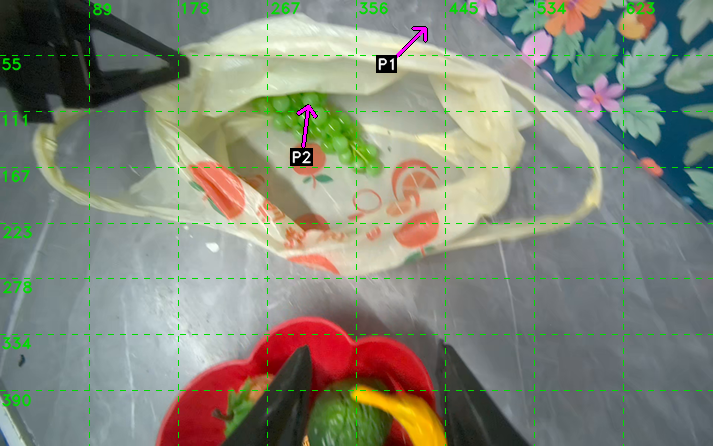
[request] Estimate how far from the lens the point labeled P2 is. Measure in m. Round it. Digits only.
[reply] 0.29
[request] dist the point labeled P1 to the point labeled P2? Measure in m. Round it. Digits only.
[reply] 0.26
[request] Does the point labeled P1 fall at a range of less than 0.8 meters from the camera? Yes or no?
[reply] Yes.
